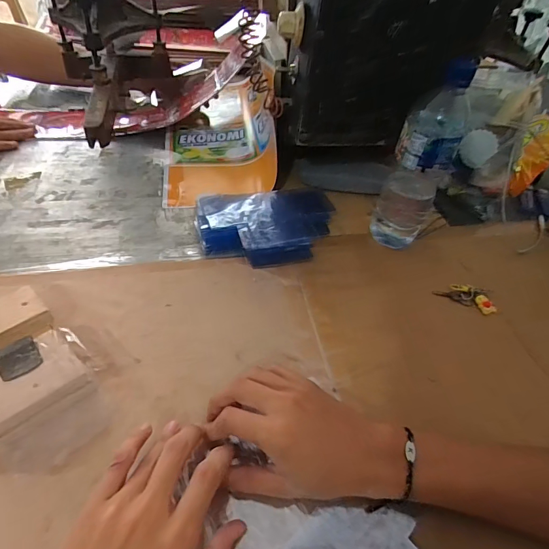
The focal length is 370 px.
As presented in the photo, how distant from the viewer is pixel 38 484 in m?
0.282

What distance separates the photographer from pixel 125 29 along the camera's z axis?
0.598 meters

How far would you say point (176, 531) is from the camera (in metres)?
0.215

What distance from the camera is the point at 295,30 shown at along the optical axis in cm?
39.7

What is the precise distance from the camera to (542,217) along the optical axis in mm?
563

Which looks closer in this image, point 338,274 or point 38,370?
point 38,370

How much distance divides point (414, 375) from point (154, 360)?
0.851ft

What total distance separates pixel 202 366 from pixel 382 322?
0.204 metres

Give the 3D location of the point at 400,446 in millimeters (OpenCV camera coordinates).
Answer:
(98, 132, 284)

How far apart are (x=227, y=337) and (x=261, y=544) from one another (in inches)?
7.02

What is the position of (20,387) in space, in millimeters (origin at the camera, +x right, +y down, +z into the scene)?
(-205, 91, 297)

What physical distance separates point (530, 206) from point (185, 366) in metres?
0.597

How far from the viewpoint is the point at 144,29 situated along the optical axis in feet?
1.995

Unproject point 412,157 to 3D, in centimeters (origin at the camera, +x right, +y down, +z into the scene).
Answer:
(15.4, -13.2, 41.3)

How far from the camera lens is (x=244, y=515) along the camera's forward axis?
0.279 metres

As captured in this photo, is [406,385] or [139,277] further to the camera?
[139,277]

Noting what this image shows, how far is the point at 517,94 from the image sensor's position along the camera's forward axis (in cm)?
49.8

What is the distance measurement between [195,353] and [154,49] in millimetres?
550

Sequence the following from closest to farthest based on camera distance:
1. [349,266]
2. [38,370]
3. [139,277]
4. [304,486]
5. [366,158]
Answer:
[304,486] → [38,370] → [139,277] → [349,266] → [366,158]

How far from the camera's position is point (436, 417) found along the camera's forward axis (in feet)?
1.109

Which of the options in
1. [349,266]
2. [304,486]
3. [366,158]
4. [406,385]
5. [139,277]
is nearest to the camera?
[304,486]

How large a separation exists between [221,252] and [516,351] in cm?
35.1

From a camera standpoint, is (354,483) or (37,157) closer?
(354,483)
